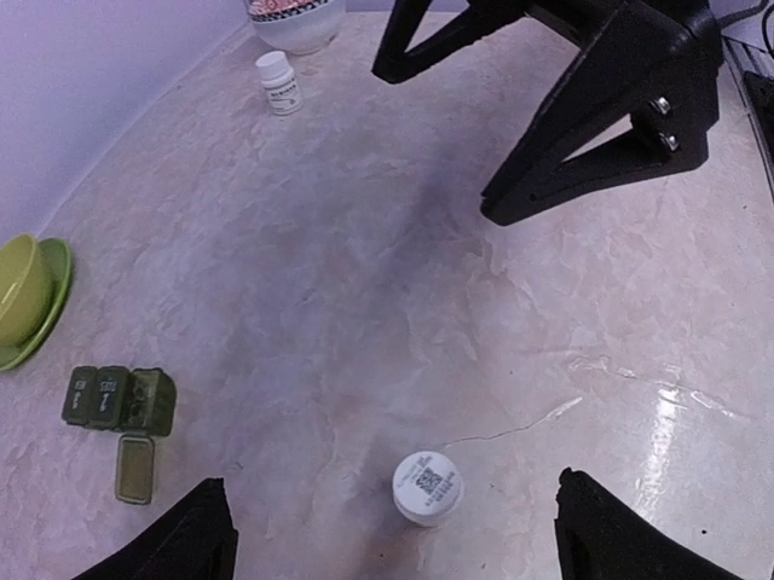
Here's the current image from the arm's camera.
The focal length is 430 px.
Keeping the small white bottle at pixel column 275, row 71 where it is, which way must the bowl at pixel column 26, row 274 be moved to reach it, right or left? Format: JSON
=> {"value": "right"}
As seen in this image, should the gripper go up or down to move away from the small white bottle? Format: JSON
=> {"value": "down"}
If the robot picked up the bowl at pixel column 26, row 274 and carried it over to the small white bottle, would it move up or down in the image? Format: JSON
=> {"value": "up"}
